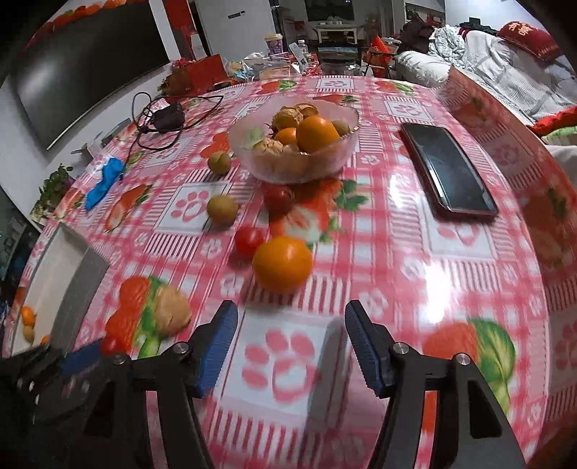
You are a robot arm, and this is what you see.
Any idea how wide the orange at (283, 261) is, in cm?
3.4 cm or so.
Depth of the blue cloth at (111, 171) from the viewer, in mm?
The depth is 280 mm.
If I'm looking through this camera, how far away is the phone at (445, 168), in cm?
17.1 cm or so.
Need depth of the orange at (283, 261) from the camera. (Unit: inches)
That's 4.7 in.
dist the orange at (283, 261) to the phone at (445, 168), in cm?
That's roughly 18.6 cm.
